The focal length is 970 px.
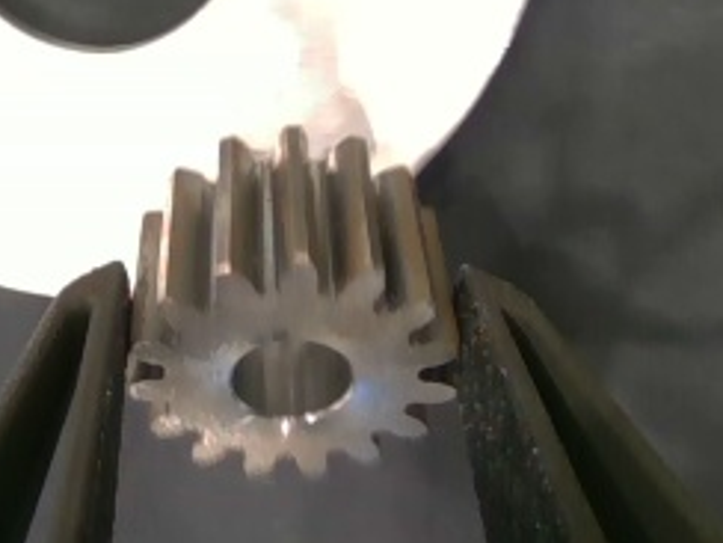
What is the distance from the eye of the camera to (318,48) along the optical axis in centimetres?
16.1

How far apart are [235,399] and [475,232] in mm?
70

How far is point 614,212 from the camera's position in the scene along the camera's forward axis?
0.601ft

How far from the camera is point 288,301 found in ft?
0.367

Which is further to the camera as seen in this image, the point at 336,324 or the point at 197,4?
the point at 197,4

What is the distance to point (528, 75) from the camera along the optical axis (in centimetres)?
17.1

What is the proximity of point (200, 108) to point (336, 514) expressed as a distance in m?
0.090

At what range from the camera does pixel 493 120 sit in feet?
0.568

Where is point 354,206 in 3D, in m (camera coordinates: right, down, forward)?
(-0.001, -0.008, 0.122)

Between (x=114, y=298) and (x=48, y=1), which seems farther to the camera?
(x=48, y=1)

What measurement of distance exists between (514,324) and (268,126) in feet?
0.224

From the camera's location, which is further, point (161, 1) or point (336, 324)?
point (161, 1)

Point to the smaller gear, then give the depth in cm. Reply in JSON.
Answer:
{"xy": [291, 330], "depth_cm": 11.5}

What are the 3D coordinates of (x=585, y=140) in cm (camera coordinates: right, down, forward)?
(3.8, -2.2, 17.7)

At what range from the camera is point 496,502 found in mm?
108

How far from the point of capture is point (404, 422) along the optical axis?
137mm

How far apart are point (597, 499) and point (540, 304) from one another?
0.308ft

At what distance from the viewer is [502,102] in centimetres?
17.2
